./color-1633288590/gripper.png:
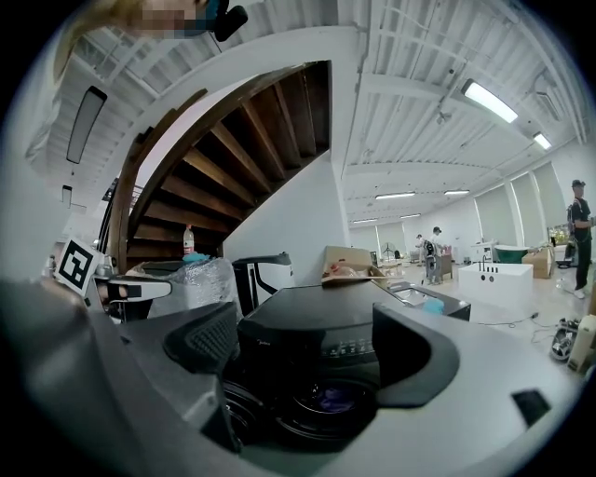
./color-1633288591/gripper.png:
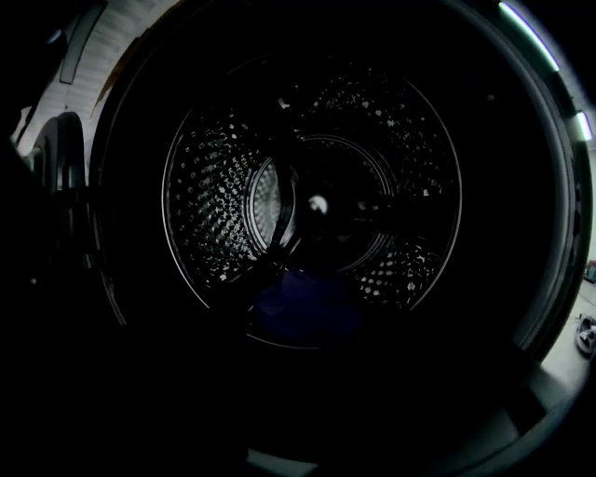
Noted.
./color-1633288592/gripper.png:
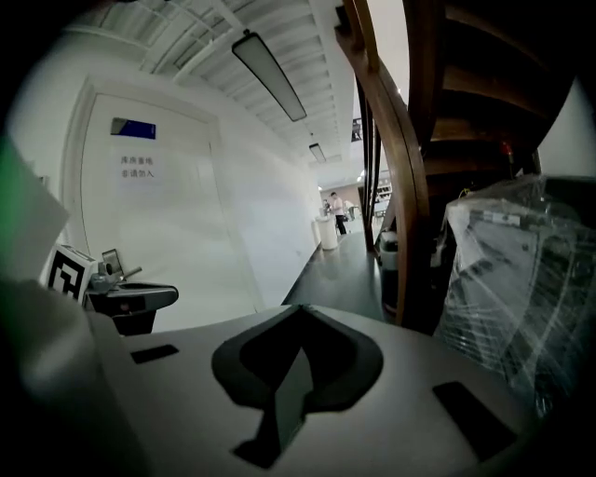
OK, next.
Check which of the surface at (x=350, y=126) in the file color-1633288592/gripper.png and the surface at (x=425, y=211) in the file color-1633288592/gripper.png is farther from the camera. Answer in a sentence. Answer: The surface at (x=350, y=126) in the file color-1633288592/gripper.png is the farther one.
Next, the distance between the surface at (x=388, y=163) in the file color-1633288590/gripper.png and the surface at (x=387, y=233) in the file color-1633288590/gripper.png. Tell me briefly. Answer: I get 301 centimeters.
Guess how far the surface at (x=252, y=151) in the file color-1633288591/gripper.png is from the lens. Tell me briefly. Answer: About 44 centimeters from the camera.
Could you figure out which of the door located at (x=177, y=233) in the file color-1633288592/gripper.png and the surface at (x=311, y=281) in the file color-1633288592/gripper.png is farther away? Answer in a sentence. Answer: My answer is the surface at (x=311, y=281) in the file color-1633288592/gripper.png.
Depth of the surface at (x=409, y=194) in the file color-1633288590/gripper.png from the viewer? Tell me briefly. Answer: Close to 315 centimeters.
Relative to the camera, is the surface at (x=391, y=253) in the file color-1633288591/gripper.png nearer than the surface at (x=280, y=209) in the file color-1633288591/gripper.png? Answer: Yes
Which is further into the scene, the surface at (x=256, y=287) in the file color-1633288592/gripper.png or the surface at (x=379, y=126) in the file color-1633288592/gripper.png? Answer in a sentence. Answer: It would be the surface at (x=256, y=287) in the file color-1633288592/gripper.png.
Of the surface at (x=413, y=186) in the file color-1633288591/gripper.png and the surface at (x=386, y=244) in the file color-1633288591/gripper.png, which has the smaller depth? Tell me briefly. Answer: The surface at (x=413, y=186) in the file color-1633288591/gripper.png, it seems.
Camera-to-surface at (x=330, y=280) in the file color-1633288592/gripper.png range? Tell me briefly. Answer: Maybe 203 centimeters.
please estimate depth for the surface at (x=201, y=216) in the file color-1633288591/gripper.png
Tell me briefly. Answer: About 34 centimeters.
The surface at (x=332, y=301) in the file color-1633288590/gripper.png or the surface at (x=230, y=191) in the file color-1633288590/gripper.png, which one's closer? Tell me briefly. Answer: It's the surface at (x=332, y=301) in the file color-1633288590/gripper.png.
